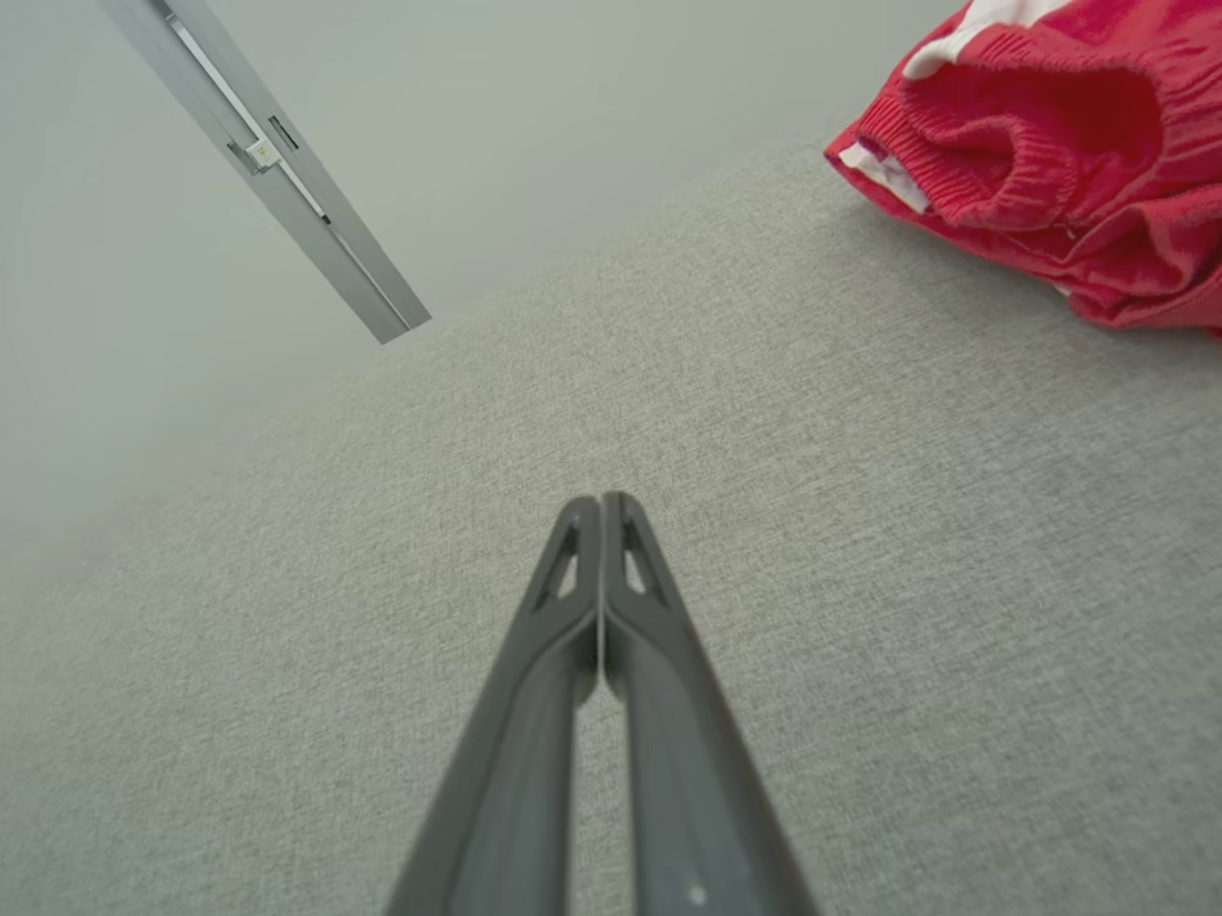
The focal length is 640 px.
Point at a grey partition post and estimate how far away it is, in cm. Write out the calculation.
Pixel: (258, 143)
Endpoints: (243, 176), (299, 130)
Size in the image = √((299 - 243)² + (176 - 130)²) = 72 px
True size ≈ 7.7 cm
Distance from the camera = focal length × true size / size in the image = 640 × 7.7 / 72 = 68.4 cm
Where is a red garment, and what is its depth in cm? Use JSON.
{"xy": [1141, 146], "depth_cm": 14.7}
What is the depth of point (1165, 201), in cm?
13.8
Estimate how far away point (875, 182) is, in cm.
23.8
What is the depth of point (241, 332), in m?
0.756
